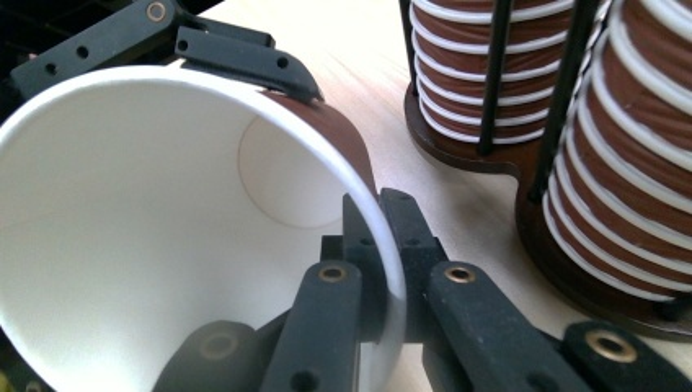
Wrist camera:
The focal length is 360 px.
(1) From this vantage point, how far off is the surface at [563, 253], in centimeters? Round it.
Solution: Looks like 15 cm.
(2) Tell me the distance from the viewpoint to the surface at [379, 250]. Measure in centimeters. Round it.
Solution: I'd estimate 7 cm.
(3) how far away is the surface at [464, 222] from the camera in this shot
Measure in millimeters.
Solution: The camera is 188 mm from the surface at [464, 222].
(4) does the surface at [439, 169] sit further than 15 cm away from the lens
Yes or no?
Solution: yes
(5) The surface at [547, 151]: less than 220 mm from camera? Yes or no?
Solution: yes
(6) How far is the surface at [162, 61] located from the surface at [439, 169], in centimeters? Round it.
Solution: approx 15 cm
